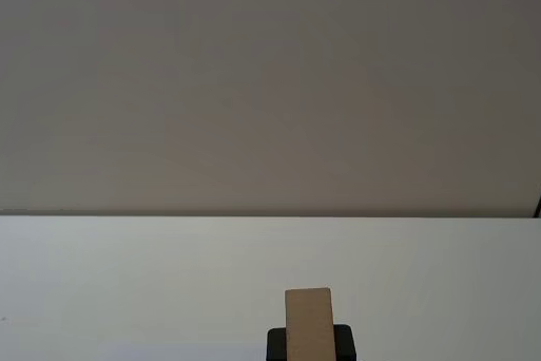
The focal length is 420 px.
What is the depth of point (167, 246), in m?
0.422
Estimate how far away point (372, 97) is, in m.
0.315
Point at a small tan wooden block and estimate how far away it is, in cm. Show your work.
Pixel: (310, 333)
Opposite edges: (287, 354), (335, 351)
Span in pixels = sqrt((335 - 287)^2 + (354 - 351)^2) = 48 px
True span ≈ 1.7 cm
Distance = focal length * true span / span in pixels = 420 * 1.7 / 48 = 14.9 cm
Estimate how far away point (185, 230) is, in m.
0.435
